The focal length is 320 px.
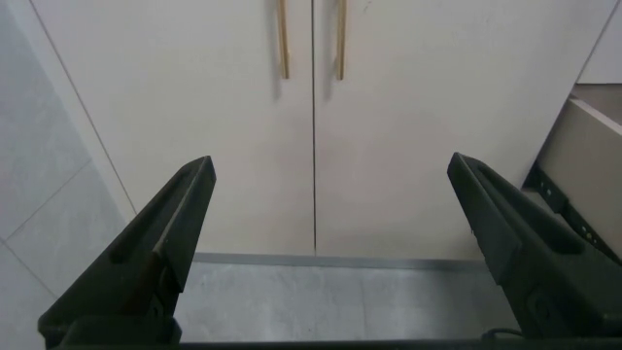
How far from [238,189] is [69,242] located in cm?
30.0

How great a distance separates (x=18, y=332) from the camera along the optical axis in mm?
465

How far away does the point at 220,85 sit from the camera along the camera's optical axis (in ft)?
1.592

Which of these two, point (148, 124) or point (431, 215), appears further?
point (431, 215)

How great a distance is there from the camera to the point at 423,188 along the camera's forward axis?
593 mm

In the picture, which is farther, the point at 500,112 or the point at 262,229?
the point at 262,229

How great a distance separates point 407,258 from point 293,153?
0.374 metres

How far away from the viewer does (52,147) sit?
0.505m

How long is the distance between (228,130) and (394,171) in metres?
0.296

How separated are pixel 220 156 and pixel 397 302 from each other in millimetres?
534

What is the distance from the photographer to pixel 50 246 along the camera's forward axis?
0.509 m

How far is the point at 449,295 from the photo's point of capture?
77.0 cm

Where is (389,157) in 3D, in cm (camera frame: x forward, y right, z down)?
(55.4, 13.6, -3.6)

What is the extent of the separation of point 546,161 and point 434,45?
0.973 feet

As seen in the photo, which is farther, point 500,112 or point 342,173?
point 342,173

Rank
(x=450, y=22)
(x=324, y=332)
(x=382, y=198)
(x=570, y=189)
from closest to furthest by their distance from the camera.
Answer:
(x=450, y=22)
(x=570, y=189)
(x=382, y=198)
(x=324, y=332)

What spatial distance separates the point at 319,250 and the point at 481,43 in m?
0.499

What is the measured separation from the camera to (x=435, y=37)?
428 mm

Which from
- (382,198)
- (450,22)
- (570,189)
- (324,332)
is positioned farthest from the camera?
(324,332)

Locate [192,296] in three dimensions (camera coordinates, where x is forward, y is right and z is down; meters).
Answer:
(0.777, -0.287, 0.287)

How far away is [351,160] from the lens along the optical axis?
562mm

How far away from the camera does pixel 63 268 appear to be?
53.5cm

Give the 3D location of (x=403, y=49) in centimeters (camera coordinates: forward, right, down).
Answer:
(44.0, 12.9, -17.9)
